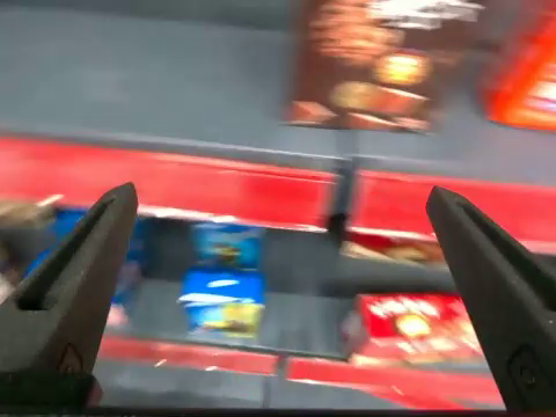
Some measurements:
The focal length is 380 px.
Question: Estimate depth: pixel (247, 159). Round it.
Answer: 22 centimeters or so.

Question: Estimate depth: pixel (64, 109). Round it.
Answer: 23 centimeters or so.

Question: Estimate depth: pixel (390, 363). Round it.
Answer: 50 centimeters or so.

